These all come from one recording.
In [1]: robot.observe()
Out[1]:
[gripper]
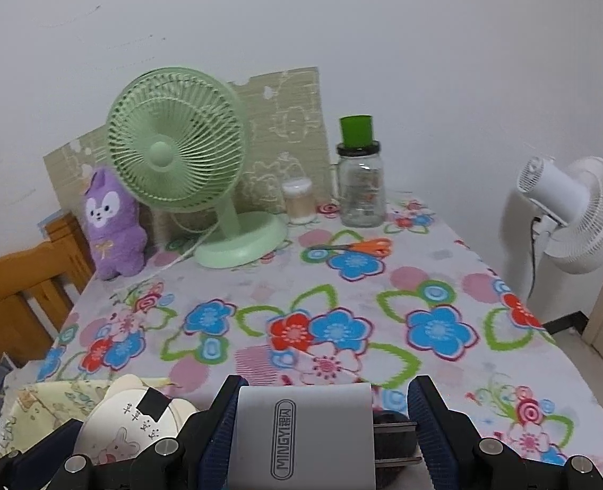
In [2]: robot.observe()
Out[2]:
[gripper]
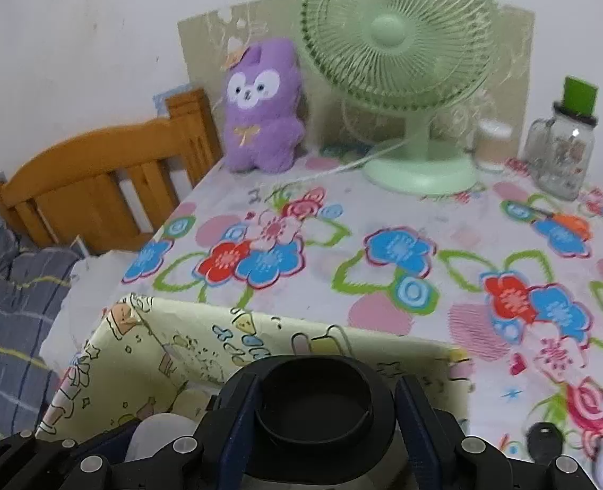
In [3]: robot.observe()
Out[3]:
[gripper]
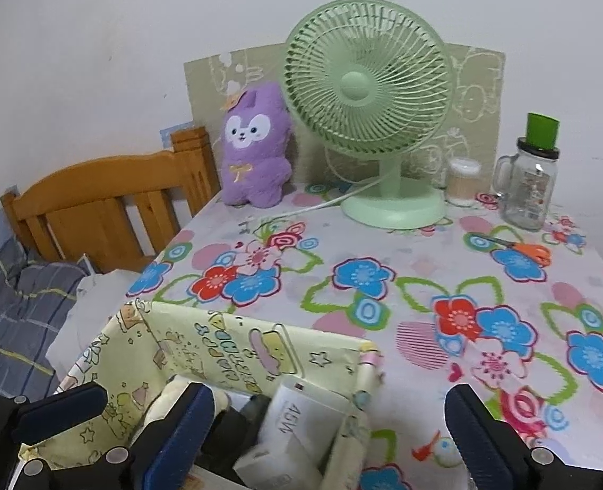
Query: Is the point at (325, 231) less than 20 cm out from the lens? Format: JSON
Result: {"result": false}
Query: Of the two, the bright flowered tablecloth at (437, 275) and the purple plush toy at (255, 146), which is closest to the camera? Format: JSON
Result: {"result": "bright flowered tablecloth"}
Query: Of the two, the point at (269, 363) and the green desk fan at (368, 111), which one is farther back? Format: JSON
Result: {"result": "green desk fan at (368, 111)"}
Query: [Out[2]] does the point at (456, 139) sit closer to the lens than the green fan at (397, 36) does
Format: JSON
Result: {"result": false}
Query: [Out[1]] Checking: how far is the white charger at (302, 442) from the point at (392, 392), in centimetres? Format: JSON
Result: {"result_cm": 21.3}
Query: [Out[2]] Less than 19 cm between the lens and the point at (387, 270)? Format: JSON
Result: {"result": false}
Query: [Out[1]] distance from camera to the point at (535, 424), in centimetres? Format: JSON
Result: {"result_cm": 19.8}
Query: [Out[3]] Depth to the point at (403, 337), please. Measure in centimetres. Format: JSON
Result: {"result_cm": 29.3}
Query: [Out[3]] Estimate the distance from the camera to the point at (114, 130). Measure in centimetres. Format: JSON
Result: {"result_cm": 67.6}
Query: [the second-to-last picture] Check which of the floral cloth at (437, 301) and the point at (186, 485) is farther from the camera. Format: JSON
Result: {"result": "floral cloth at (437, 301)"}
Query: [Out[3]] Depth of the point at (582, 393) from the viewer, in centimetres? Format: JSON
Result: {"result_cm": 19.6}
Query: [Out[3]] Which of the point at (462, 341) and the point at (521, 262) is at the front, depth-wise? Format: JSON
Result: {"result": "point at (462, 341)"}
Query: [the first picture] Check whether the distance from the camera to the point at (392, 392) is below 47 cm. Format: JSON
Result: {"result": true}
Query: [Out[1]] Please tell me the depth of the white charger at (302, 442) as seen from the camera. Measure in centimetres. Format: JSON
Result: {"result_cm": 8.4}
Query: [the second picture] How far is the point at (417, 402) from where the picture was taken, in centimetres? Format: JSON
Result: {"result_cm": 8.9}
